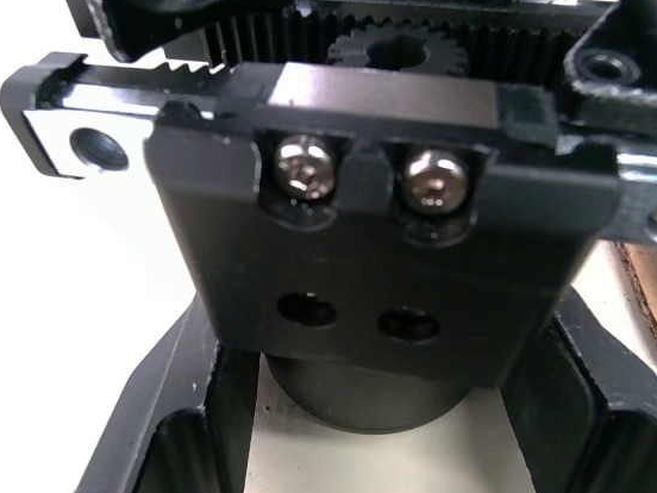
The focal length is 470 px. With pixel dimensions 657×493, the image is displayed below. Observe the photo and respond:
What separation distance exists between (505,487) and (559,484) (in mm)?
19

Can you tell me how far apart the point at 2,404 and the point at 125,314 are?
0.088ft

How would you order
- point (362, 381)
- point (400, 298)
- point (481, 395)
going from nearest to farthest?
point (400, 298) → point (362, 381) → point (481, 395)

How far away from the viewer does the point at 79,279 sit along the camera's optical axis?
0.358 ft

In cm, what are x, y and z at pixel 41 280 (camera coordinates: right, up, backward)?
(-6.7, -0.8, -10.9)

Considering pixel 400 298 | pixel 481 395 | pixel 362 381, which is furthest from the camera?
pixel 481 395

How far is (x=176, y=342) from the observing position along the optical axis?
0.067 meters

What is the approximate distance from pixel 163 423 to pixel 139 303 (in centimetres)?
5.4

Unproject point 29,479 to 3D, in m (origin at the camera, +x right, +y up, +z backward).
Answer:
(-0.052, -0.041, -0.082)

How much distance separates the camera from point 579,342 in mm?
63

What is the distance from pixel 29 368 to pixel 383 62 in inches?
3.58

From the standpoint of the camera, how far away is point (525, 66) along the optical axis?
0.060m

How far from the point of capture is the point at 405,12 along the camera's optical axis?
6.0 cm

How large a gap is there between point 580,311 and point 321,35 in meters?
0.054

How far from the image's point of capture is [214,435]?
0.060 meters

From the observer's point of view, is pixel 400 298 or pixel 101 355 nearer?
pixel 400 298

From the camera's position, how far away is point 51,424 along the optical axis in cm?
8.8

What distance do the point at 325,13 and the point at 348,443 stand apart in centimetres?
7.1

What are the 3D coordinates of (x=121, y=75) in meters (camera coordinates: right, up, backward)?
(-0.024, 0.020, -0.055)

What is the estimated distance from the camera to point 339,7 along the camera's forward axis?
0.061 metres

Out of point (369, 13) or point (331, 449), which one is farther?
point (331, 449)

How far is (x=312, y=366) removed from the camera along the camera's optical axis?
70 mm

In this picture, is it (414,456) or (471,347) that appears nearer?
(471,347)
